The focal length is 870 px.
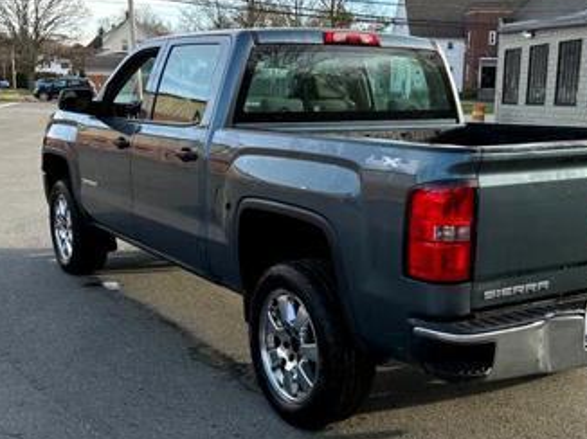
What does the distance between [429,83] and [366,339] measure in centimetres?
246

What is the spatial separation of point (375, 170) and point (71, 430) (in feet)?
6.44

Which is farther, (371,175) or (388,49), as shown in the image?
(388,49)

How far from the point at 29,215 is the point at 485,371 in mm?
8486

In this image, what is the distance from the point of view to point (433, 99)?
5.64 m

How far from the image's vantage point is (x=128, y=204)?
604 centimetres

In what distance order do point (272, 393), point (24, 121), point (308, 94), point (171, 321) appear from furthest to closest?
point (24, 121)
point (171, 321)
point (308, 94)
point (272, 393)

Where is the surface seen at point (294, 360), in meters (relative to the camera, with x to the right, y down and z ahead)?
(0.00, 0.70, 4.26)

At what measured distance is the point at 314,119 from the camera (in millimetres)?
5134

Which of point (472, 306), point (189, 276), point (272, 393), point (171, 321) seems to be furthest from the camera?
point (189, 276)

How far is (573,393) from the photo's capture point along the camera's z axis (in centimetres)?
459

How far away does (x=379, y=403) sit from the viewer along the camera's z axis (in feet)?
14.7

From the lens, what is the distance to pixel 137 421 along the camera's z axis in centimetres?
429

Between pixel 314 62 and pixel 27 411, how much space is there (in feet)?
8.19

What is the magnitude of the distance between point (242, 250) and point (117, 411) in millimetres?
1039

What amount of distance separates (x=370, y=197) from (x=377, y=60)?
2094mm

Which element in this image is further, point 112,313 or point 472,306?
point 112,313

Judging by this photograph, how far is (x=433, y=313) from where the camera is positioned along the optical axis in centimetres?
332

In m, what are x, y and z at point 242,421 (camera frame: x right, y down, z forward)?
(-0.25, 1.01, 4.28)

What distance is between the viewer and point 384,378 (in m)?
4.87

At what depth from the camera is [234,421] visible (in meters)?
4.28

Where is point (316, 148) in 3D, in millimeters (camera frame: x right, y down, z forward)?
(103, -315, 3906)

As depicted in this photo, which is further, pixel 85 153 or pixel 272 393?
pixel 85 153
